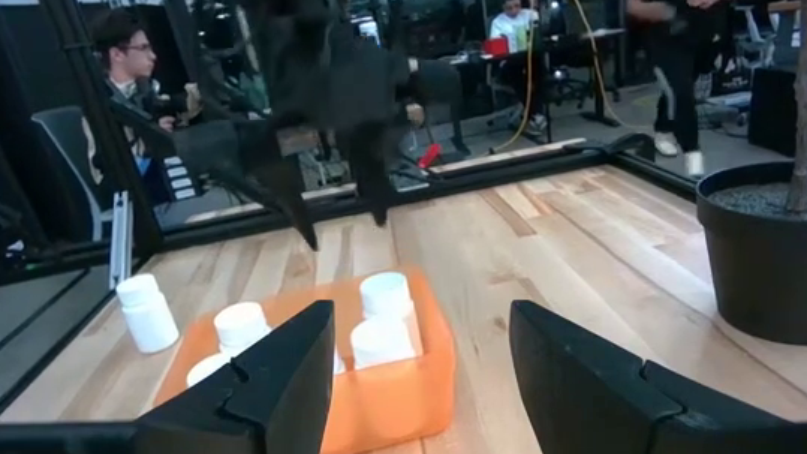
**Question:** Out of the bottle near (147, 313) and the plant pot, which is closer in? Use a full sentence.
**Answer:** Comparing the bottle near (147, 313) with the plant pot, the nearer to the camera is the plant pot.

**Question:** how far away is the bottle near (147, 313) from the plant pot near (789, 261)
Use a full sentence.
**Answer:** Measured in 3D, the distance from the plant pot near (789, 261) to the bottle near (147, 313) is 50.9 cm.

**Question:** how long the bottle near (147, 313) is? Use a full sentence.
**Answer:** The longest measurement of the bottle near (147, 313) is around 7.6 cm.

